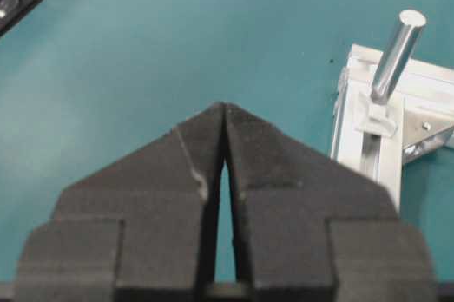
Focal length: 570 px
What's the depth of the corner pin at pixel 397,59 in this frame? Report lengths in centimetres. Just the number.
25.4
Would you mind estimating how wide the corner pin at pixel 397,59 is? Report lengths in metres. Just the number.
0.011
